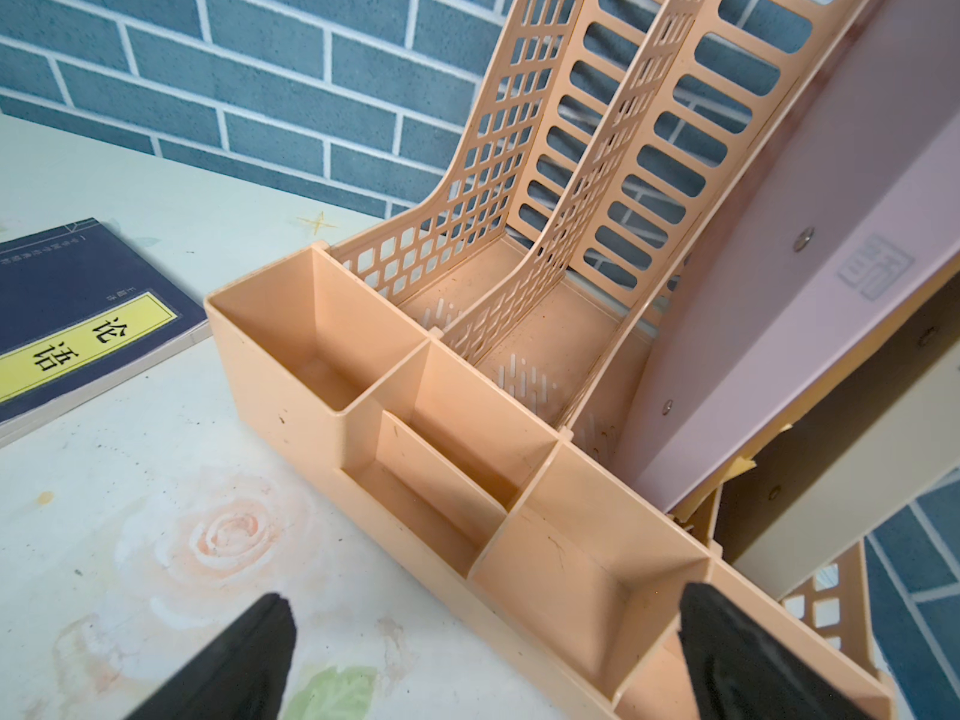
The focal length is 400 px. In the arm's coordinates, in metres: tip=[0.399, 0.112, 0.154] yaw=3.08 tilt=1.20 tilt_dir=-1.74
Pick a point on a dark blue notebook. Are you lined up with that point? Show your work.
Dark blue notebook: pixel (28, 321)
Where the gripper would land if lowered vertically: (399, 680)
Error right in the picture: about -0.239 m
Error up in the picture: about 0.150 m
Picture right, in the arm's axes = (cos(yaw), sin(yaw)) = (cos(3.08), sin(3.08)) = (-0.998, 0.062)
Picture up, in the arm's axes = (-sin(yaw), cos(yaw)) = (-0.062, -0.998)
Move = error right * picture right + error up * picture up = -0.239 * (-0.998, 0.062) + 0.150 * (-0.062, -0.998) = (0.229, -0.165) m
New position = tip + move = (0.399, 0.112) + (0.229, -0.165) = (0.628, -0.053) m
Distance to move = sqrt(0.229^2 + (-0.165)^2) = 0.282 m
Lined up (within 0.02 m)? 0.282 >= 0.02, so no
